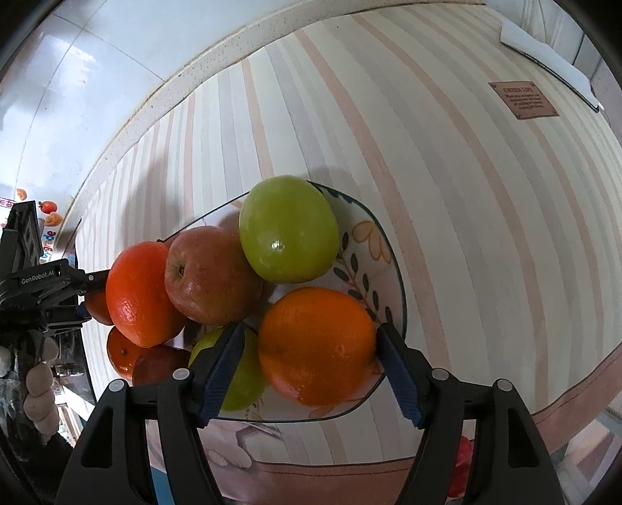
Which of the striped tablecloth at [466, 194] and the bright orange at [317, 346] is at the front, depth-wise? bright orange
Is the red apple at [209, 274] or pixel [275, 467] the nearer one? red apple at [209, 274]
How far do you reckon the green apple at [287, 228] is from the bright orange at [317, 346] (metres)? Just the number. 0.054
